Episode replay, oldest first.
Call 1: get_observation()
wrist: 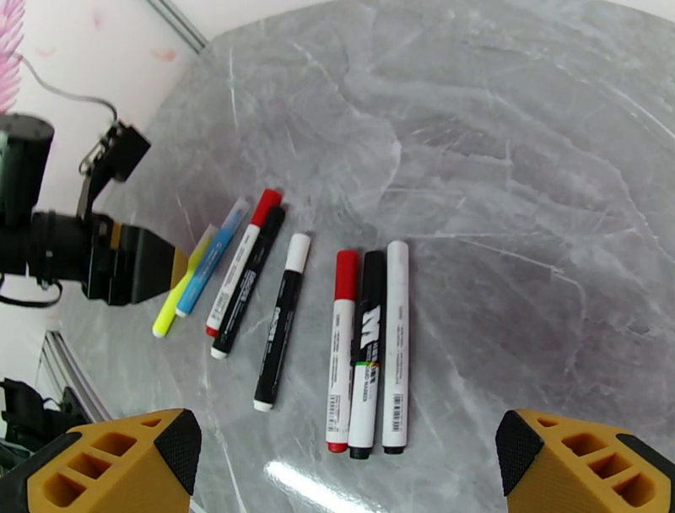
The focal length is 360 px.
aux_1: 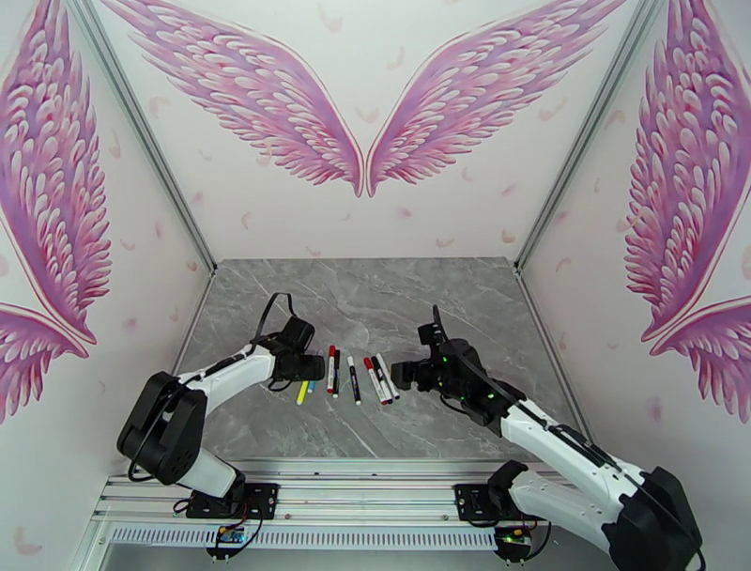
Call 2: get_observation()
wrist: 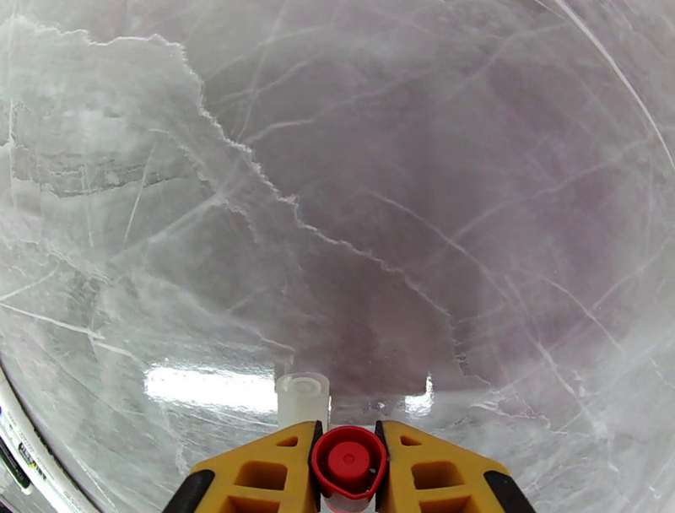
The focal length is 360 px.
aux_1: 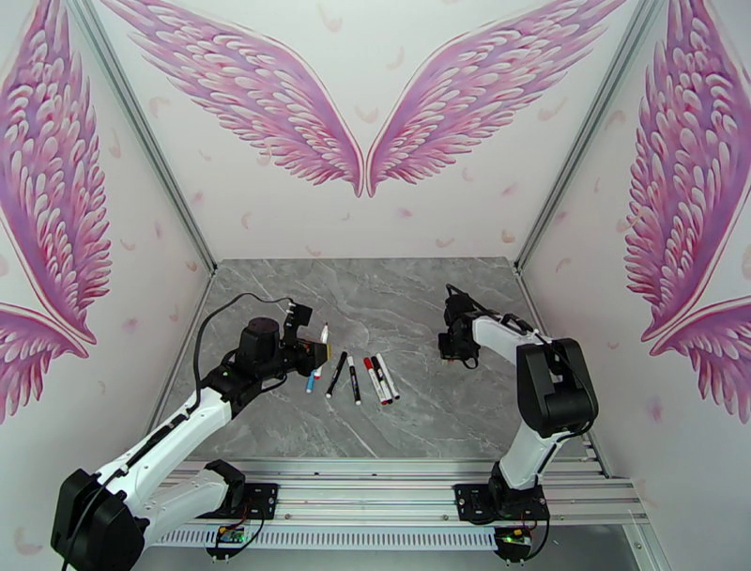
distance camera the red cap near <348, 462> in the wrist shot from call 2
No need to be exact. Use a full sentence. The camera is 67 mm from the red cap near <348, 462> in the wrist shot from call 2.
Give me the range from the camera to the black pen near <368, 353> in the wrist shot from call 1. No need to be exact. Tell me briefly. Close to 228 mm.
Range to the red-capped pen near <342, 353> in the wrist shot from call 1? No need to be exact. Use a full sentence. The red-capped pen near <342, 353> in the wrist shot from call 1 sits about 236 mm away.
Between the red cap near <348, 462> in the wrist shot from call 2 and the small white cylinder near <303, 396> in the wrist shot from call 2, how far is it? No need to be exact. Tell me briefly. About 37 mm, straight-line.
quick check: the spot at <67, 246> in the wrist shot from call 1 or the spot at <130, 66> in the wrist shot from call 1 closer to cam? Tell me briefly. The spot at <67, 246> in the wrist shot from call 1.
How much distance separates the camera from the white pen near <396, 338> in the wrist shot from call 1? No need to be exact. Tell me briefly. Looks like 226 mm.
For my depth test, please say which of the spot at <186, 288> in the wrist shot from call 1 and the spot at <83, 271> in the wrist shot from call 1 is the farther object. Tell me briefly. the spot at <186, 288> in the wrist shot from call 1
